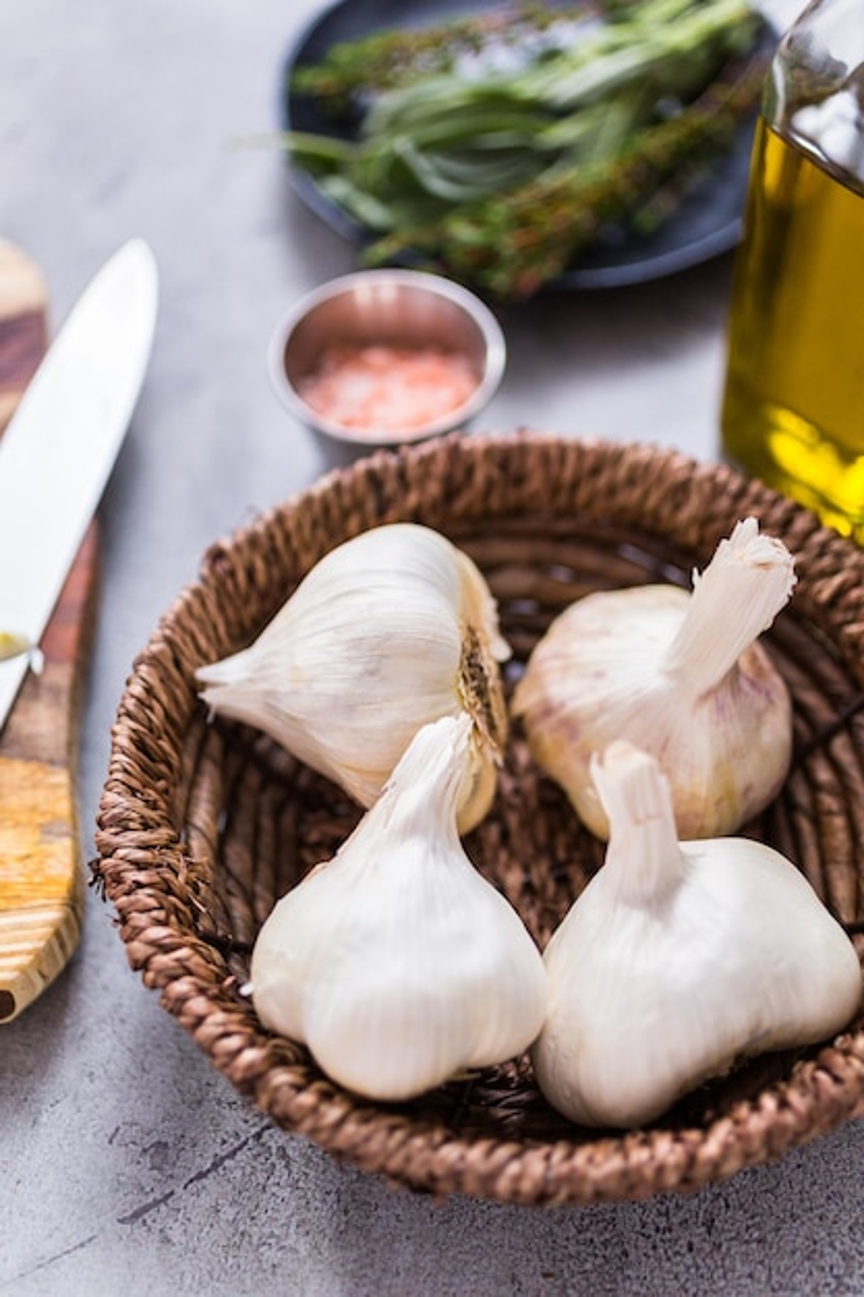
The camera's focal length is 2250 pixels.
### What's the minimum gripper opening that fits around the small metal bowl near [386, 328]? Use centimeters. Tell me briefly.
Just about 6.2 cm.

### How far away does the small metal bowl near [386, 328] sit from the point where this was shot? Use centimeters. Tell me briefly.
Roughly 60.5 cm.

